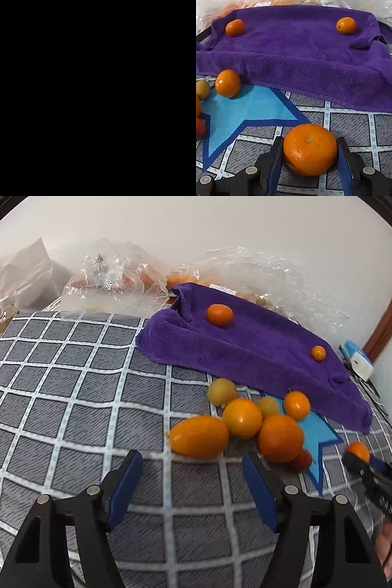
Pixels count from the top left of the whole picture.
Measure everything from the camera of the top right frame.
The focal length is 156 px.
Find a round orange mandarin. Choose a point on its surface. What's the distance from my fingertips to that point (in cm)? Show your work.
Where the fingertips would meet: pixel (311, 144), depth ≈ 12.9 cm
Round orange mandarin: pixel (310, 148), depth ≈ 9.7 cm
Forward = object depth − fingertip depth = 9.7 − 12.9 = -3.2 cm
Right of the fingertips ≈ -0.1 cm
Down from the fingertips ≈ -0.6 cm
Straight-line distance = √(forward² + right² + down²) = √((-3.2)² + (-0.1)² + (-0.6)²) = 3.3 cm
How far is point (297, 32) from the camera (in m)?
0.254
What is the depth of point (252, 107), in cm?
15.4
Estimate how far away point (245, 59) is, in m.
0.156
